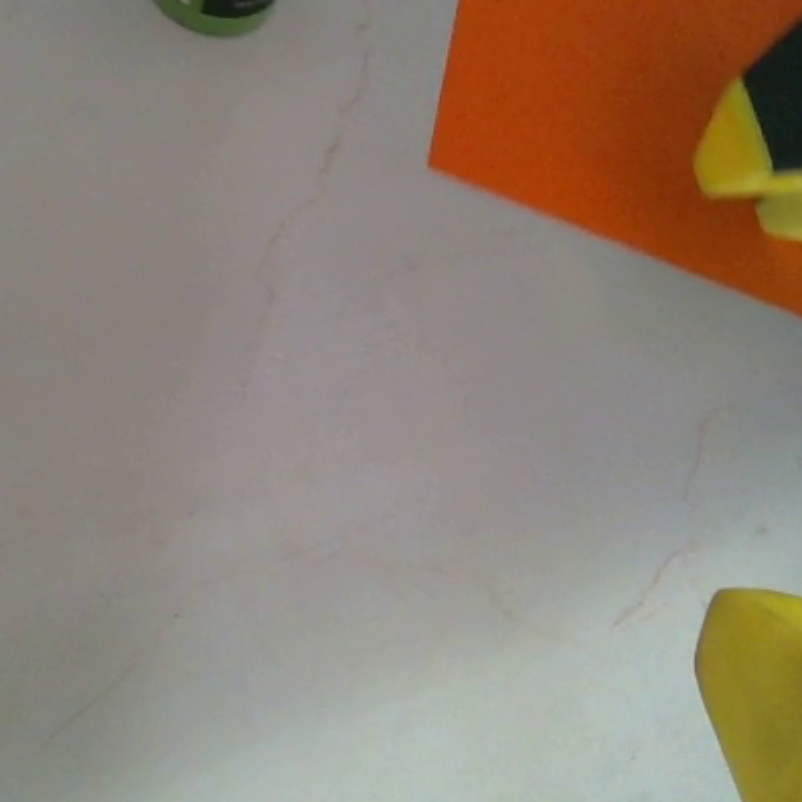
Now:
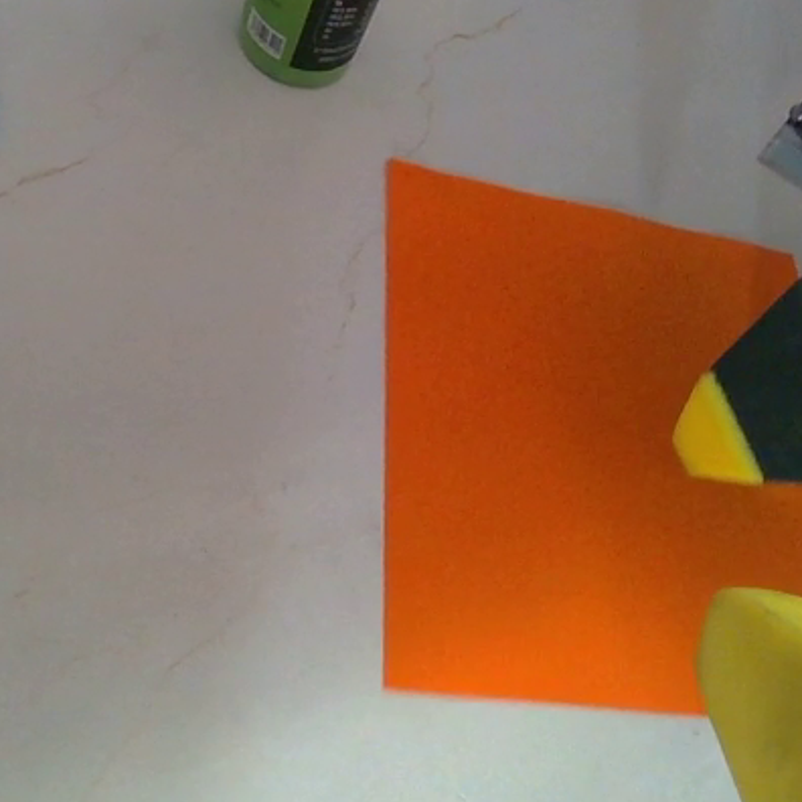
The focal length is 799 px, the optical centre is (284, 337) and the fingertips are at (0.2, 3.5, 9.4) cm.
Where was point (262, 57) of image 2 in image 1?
[169, 1]
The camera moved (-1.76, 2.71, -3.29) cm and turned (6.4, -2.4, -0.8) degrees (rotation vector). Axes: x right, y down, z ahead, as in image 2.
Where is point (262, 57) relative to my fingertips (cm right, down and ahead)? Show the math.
In image 1: (169, 1)
Lens distortion: small
Corrected for the turn = (169, 1) rotated by (-6.4, 2.4, 0.8) degrees = (211, 102)
Disparity in x = 211 − 262 = -51 px
Pixels from centre = 211 − 284 = -73 px
Depth = (focal length × move right − pixels from centre × move ahead) / disparity = (799 × (-1.76) − (-73) × (-3.29)) / (-51) = (-1406.24 − 240.17) / (-51) = -1646.41 / (-51) = 32.3 cm
Right of the camera = (x − centre x) × depth / focal length = (262 − 284) × 32.3 / 799 = -0.9 cm
Down from the camera = (y − centre y) × depth / focal length = (57 − 337) × 32.3 / 799 = -11.3 cm
Offset = (right, down, depth) − fingertips = (-0.9, -11.3, 32.3) − (0.2, 3.5, 9.4) = (-1.1, -14.8, 22.9) cm
Between the fingers? no
